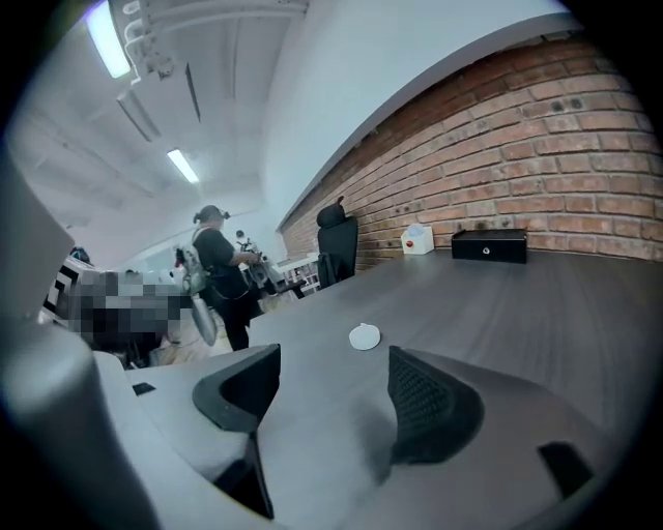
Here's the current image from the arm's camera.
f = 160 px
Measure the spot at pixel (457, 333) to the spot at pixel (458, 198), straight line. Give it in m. 0.586 meters
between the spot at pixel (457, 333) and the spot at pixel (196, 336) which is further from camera the spot at pixel (196, 336)
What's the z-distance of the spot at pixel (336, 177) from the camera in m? 1.164 meters
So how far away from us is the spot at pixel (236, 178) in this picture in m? 3.206 meters
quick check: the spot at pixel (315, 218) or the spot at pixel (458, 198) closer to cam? the spot at pixel (458, 198)
